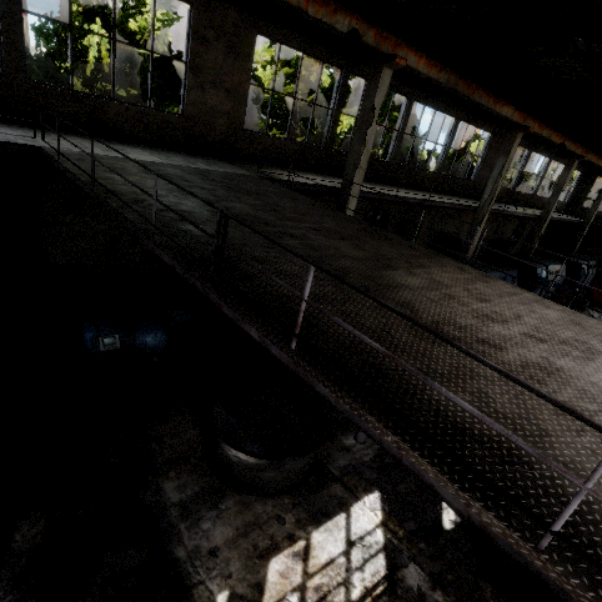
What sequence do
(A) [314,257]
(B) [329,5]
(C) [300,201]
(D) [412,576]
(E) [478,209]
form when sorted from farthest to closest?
(E) [478,209] > (B) [329,5] > (C) [300,201] > (D) [412,576] > (A) [314,257]

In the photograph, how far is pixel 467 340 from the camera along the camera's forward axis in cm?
384

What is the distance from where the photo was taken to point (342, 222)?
7.87 m

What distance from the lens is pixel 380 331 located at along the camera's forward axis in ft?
11.7

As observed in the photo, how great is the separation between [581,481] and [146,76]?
18656 mm

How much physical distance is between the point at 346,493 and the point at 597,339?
15.0 feet

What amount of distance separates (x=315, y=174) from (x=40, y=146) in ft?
31.2

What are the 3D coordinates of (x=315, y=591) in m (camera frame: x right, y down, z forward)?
(0.20, 3.98, 5.20)

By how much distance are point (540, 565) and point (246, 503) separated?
17.6 ft

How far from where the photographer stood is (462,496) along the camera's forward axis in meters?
1.97

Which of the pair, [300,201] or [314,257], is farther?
[300,201]

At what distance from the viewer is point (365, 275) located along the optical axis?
5043 mm

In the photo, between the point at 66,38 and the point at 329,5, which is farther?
the point at 66,38

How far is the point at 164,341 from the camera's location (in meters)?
7.86

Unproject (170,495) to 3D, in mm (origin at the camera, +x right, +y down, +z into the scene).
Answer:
(-2045, 3057, 6117)

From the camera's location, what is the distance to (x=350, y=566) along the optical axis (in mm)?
5632

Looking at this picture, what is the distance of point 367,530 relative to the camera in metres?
6.26

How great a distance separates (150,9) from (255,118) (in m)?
70.2

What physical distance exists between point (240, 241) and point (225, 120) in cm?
898

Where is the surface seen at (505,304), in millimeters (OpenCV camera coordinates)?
(2735, 50, 5293)

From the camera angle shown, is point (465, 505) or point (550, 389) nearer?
point (465, 505)

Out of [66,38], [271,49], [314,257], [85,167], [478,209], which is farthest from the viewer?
[271,49]

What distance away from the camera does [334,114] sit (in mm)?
15166
